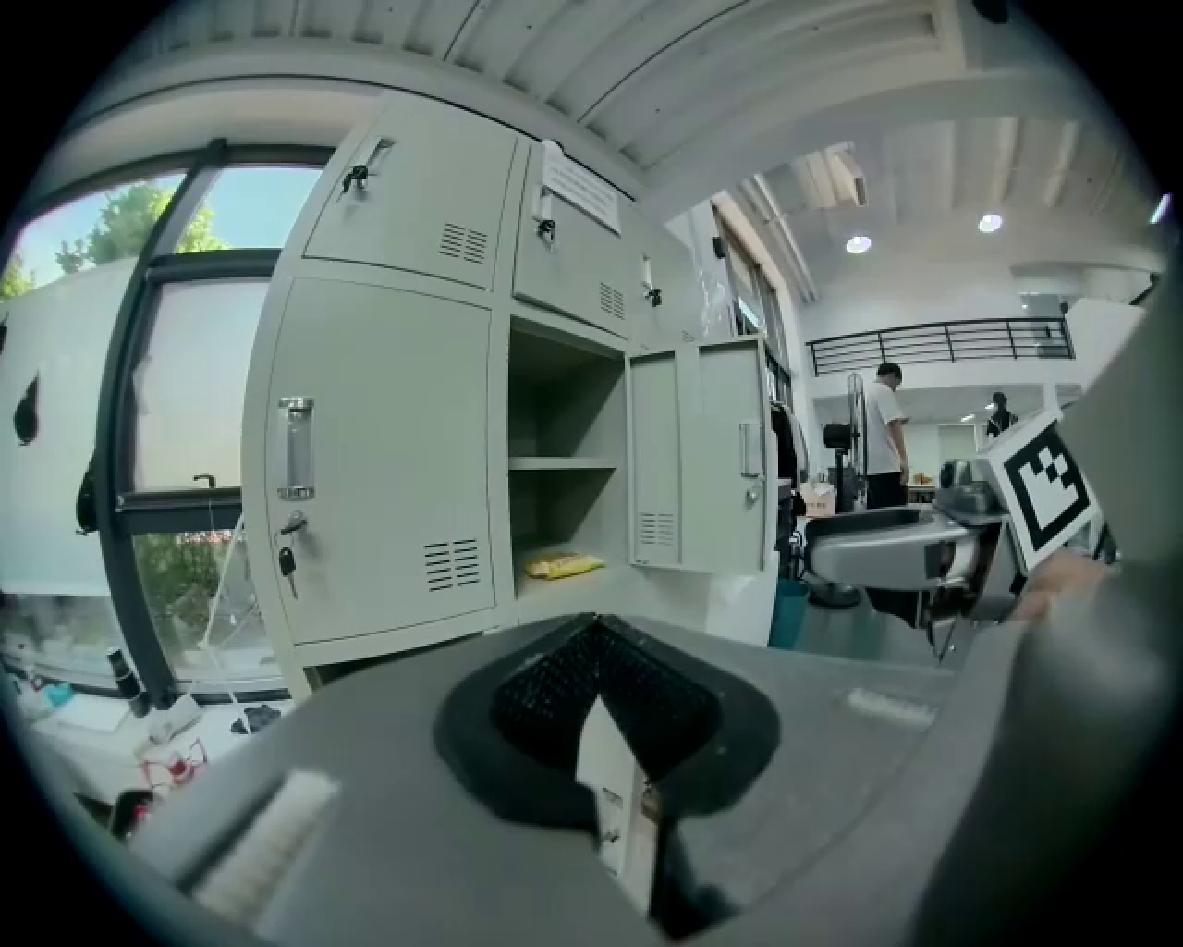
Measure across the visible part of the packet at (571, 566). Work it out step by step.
Physical size ~ 14.3 cm
Edges: (525, 566), (603, 566)
Apparent size = 603 - 525 = 78 px
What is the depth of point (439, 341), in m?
0.303
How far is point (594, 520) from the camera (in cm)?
63.9
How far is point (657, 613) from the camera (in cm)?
58.4
